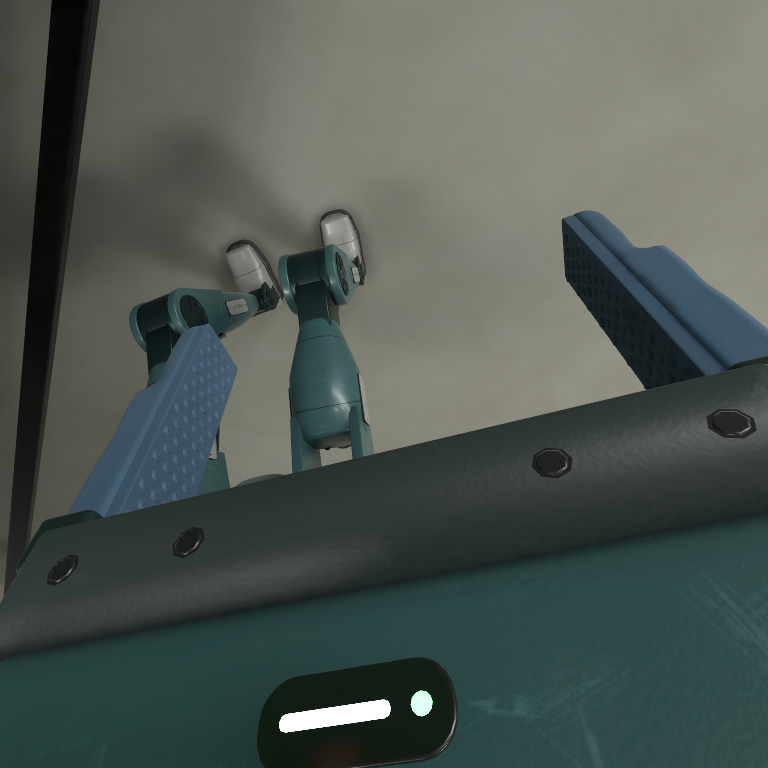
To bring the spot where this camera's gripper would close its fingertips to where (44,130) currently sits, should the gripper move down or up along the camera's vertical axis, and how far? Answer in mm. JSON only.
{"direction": "up", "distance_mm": 377}

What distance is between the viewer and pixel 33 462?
123.2cm

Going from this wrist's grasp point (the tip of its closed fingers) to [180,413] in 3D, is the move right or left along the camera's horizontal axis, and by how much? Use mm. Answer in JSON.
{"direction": "left", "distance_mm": 54}

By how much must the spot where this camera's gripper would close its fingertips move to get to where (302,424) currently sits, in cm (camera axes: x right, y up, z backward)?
(-11.8, -8.5, -53.6)

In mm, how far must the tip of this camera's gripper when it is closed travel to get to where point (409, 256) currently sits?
1180

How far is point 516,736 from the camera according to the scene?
0.039 m

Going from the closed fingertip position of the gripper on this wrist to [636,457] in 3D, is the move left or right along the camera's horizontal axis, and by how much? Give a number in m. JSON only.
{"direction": "right", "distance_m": 0.030}

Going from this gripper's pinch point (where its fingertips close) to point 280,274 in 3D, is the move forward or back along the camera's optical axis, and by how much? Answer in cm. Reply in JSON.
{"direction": "forward", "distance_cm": 62.1}

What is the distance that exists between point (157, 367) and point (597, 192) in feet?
3.598

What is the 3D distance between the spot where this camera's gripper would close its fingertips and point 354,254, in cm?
108.6

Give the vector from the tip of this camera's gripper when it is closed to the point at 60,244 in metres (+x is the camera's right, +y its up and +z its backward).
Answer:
(-0.594, 0.230, -0.724)

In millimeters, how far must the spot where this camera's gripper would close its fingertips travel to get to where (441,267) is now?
1205

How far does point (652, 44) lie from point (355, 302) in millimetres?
886

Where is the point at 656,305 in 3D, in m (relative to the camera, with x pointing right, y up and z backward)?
(0.055, 0.016, -0.095)

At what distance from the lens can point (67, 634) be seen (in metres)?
0.061

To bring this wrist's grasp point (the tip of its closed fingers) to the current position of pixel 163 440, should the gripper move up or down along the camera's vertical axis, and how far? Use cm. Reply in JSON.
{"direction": "down", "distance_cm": 4.0}

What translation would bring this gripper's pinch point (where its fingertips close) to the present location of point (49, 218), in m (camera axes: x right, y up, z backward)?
(-0.593, 0.267, -0.694)

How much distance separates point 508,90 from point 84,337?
131.7cm

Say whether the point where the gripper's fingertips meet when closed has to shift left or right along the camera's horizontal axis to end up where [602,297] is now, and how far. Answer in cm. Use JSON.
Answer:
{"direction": "right", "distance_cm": 5.4}

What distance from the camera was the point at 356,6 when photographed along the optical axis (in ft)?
3.111
